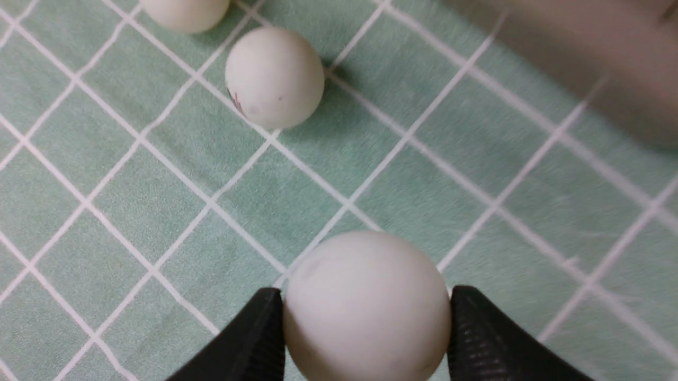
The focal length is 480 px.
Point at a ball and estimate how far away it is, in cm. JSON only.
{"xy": [368, 311], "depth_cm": 10.3}
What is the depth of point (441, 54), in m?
0.239
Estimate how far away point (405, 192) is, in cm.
22.9
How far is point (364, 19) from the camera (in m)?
0.248
